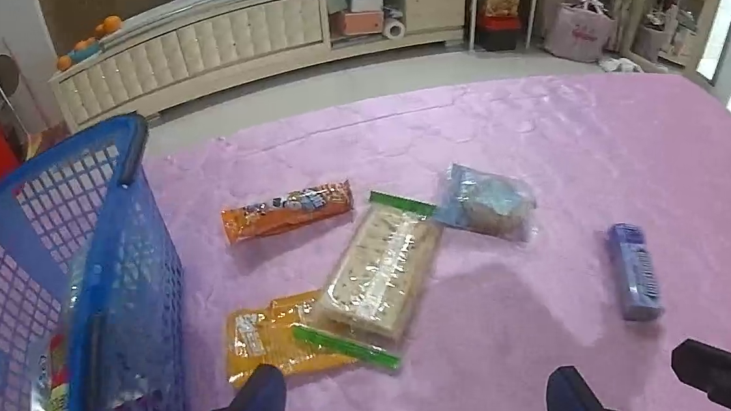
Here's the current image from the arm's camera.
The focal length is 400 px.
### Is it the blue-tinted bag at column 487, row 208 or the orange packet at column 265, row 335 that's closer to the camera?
The orange packet is nearer.

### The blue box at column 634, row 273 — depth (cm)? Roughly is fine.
About 26 cm from the camera.

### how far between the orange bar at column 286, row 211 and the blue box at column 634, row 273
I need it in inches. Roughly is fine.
About 10 in, straight-line.

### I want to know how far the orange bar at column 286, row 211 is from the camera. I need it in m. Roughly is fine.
It's 0.29 m away.

